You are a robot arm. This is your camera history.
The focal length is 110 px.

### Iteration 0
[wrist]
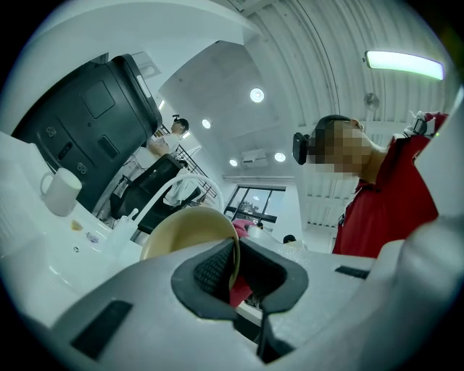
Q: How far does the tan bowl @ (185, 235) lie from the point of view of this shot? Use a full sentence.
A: In camera coordinates, the tan bowl @ (185, 235) has a depth of 13 cm.
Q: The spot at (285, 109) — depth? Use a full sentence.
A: The z-distance from the camera to the spot at (285, 109) is 144 cm.
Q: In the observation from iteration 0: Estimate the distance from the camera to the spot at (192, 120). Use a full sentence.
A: The distance from the camera to the spot at (192, 120) comes out to 467 cm.

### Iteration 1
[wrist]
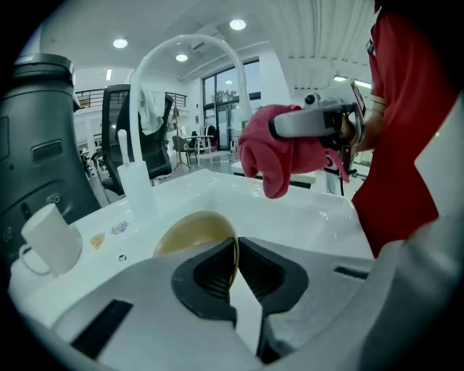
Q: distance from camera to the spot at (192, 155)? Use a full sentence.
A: The estimated depth of the spot at (192, 155) from the camera is 304 cm.
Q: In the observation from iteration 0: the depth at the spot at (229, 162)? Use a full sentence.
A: The depth of the spot at (229, 162) is 566 cm.
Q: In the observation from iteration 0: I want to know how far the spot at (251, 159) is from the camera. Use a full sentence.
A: The distance from the camera to the spot at (251, 159) is 454 cm.
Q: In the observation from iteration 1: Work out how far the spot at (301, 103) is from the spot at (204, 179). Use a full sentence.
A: The vector from the spot at (301, 103) to the spot at (204, 179) has a length of 383 cm.
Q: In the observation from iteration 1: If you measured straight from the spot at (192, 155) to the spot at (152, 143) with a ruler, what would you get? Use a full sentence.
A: From the spot at (192, 155) to the spot at (152, 143) it is 250 cm.
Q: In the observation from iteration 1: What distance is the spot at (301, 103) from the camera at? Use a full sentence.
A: By my estimate, the spot at (301, 103) is 249 cm from the camera.
